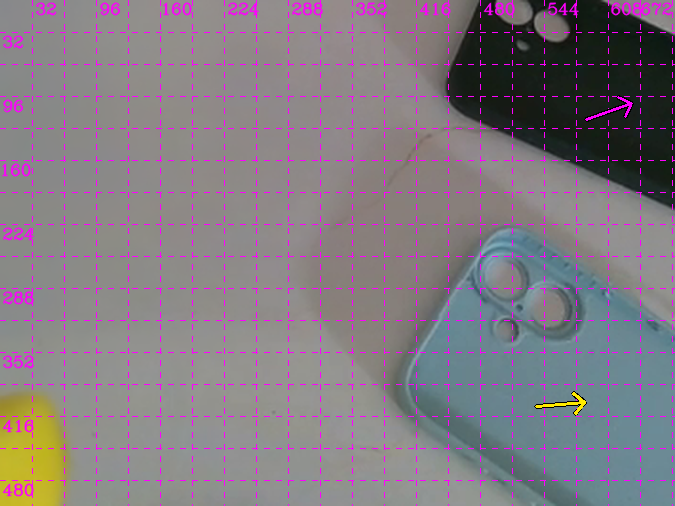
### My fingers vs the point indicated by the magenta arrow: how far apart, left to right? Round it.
The lateral shift required before the jaws line up with the point indicated by the magenta arrow is 10 cm to the right.

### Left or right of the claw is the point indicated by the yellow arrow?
From the hand's current position, the point indicated by the yellow arrow is to the right.

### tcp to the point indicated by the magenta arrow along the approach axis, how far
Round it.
The approach depth from the fingertips to the point indicated by the magenta arrow is about 21 cm.

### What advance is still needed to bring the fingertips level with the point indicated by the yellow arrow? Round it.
The forward distance from the fingertips along the gripper's pointing direction to the point indicated by the yellow arrow is 11 cm.

